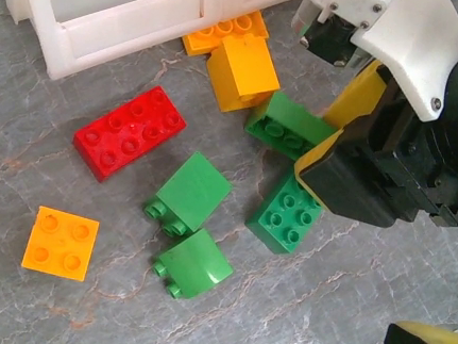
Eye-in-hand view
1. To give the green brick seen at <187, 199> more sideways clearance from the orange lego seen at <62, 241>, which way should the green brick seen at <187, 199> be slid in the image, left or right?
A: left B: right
B
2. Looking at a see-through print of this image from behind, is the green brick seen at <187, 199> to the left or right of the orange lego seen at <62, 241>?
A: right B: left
B
